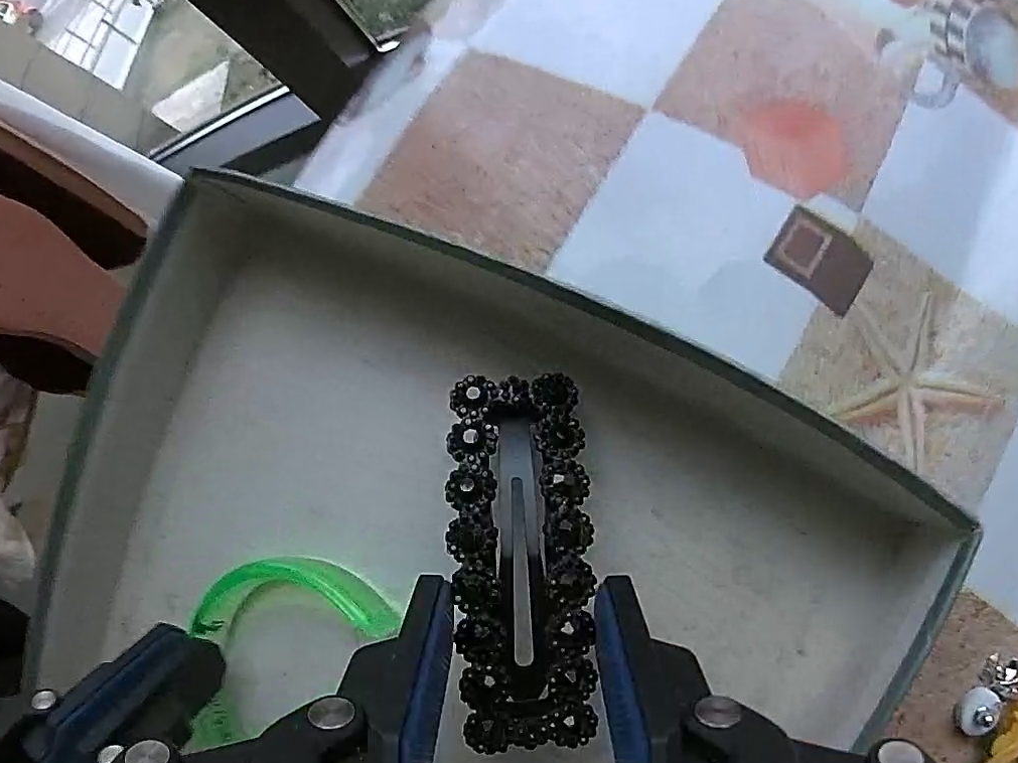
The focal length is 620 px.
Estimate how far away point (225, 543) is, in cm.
17.2
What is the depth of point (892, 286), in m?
0.132
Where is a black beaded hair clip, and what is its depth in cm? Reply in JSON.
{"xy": [517, 487], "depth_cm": 12.9}
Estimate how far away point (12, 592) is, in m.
0.389
